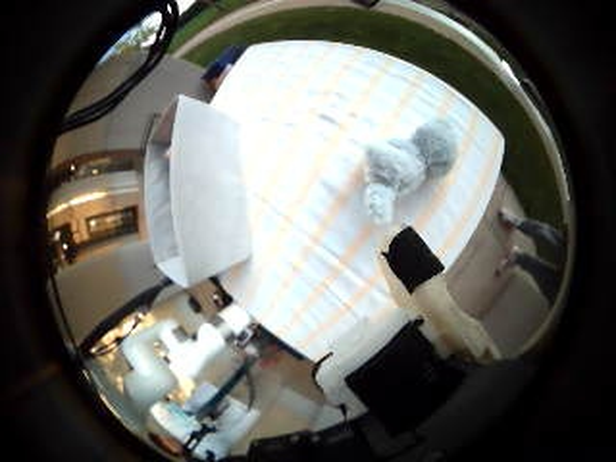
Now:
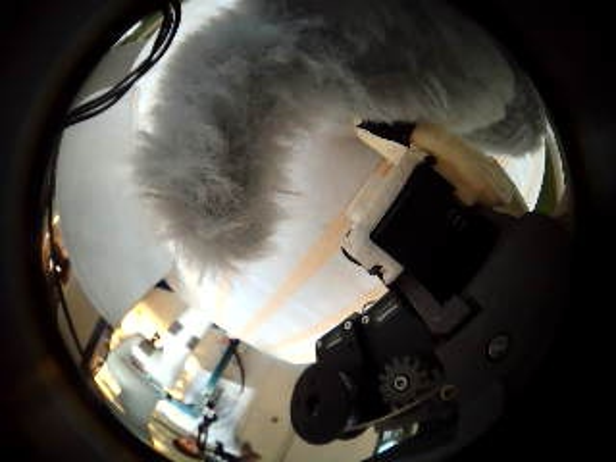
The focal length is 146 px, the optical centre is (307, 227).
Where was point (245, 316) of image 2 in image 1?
[303, 297]
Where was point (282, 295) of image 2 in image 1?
[342, 266]
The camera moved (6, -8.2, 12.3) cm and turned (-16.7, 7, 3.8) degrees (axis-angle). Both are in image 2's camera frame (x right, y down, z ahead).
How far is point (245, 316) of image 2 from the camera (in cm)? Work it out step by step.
In image 1: (303, 297)
Lens distortion: too large to triangulate
Depth by eye ≈ 20.1 cm
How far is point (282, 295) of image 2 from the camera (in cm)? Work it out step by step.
In image 1: (342, 266)
Lens distortion: small
Corrected for the turn = (342, 266) rotated by (16.7, -7, -3.8) degrees = (324, 220)
Parallax in y = 220 - 295 = -75 px
Pixels from centre = 220 - 227 = -7 px
Depth = (focal length · move down - pixels from centre · move ahead) / parallax = (146 · (-8.2) - (-7) · 12.3) / (-75) = (-1197.2 - (-86.1)) / (-75) = -1111.1 / (-75) = 14.8 cm
